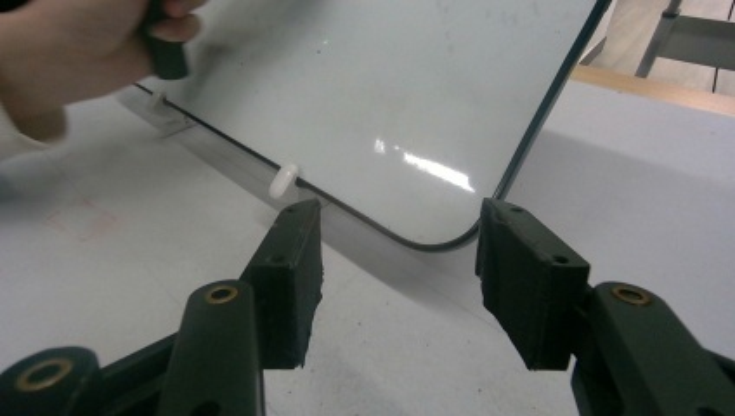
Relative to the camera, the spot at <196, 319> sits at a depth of 6 centimeters.
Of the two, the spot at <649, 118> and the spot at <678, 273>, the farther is the spot at <649, 118>.
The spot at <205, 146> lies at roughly 31 centimeters from the camera.
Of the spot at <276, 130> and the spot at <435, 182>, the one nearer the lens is the spot at <435, 182>.
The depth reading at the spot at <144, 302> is 20 centimeters.
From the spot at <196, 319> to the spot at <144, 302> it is 17 centimeters.
